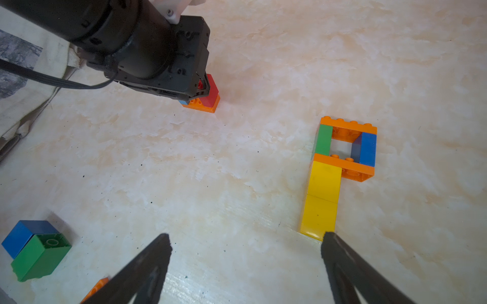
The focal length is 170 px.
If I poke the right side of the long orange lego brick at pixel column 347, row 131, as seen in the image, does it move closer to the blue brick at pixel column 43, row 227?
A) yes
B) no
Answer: A)
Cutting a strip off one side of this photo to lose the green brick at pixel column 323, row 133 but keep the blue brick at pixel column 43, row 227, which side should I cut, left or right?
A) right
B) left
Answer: A)
